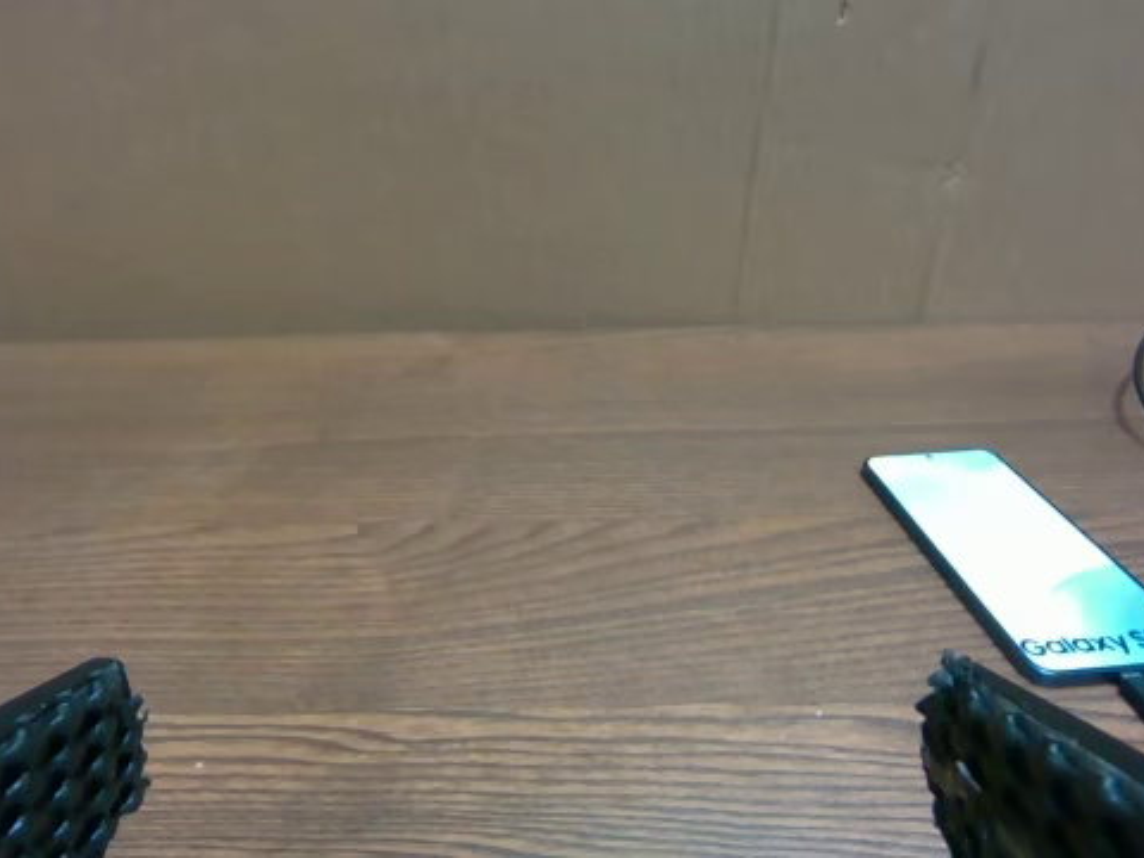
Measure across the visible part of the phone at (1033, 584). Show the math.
True size ≈ 15.0 cm
Opposite edges: (889, 456), (1131, 671)
Size in pixels = √((1131 − 889)² + (671 − 456)²) = 324 px
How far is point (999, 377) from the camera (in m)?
0.52
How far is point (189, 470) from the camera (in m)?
0.45
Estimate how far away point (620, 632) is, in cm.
33.4
